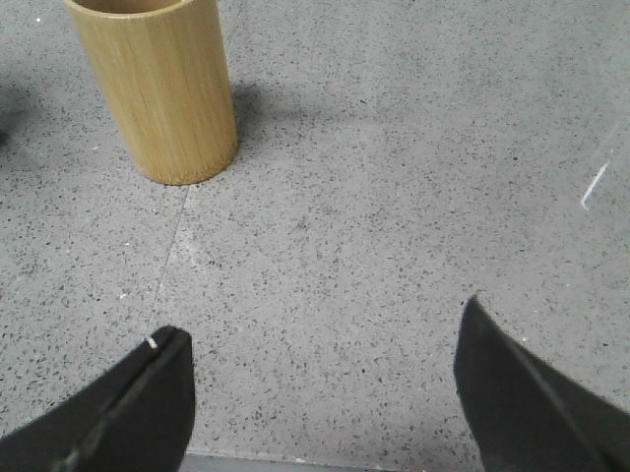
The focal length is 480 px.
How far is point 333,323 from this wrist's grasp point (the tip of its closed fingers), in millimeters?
173

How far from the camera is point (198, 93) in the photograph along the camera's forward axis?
29.4 centimetres

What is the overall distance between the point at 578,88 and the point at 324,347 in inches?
12.26

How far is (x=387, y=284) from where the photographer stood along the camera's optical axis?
30.1 centimetres

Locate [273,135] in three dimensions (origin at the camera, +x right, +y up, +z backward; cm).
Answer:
(-3.0, 7.0, -37.9)

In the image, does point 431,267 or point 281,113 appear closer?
point 431,267

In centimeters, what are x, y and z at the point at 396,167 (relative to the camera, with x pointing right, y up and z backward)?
(6.2, 4.2, -35.8)

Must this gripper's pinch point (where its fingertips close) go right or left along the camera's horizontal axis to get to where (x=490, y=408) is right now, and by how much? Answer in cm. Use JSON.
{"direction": "right", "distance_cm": 3.2}

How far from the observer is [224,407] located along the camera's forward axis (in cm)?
26.0

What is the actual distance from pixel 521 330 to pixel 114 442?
0.258m

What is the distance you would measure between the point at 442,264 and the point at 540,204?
0.292ft

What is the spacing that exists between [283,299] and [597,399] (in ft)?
0.748

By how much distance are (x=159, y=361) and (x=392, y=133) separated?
0.314 m

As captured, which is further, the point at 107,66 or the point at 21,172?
the point at 21,172

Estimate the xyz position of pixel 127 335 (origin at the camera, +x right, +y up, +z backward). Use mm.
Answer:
(-107, -65, -284)

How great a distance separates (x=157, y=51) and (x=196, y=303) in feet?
0.476

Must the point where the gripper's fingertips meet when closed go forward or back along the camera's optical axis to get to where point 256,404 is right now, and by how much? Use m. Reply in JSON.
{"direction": "forward", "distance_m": 0.144}

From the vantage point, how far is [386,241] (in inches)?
12.61

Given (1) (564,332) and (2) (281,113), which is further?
(2) (281,113)

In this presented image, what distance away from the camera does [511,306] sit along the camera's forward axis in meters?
0.292

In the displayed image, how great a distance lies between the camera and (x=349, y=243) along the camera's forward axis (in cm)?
32.0

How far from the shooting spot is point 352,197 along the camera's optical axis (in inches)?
13.47

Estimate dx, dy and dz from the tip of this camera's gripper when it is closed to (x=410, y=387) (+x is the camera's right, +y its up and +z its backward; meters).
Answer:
(0.051, -0.057, -0.148)

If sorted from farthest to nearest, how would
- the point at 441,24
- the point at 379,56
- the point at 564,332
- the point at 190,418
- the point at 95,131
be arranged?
the point at 441,24 > the point at 379,56 > the point at 95,131 > the point at 564,332 > the point at 190,418

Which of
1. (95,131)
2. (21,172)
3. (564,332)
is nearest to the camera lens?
(564,332)

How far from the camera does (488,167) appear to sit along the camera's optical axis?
357 millimetres

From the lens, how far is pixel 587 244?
31.7 centimetres
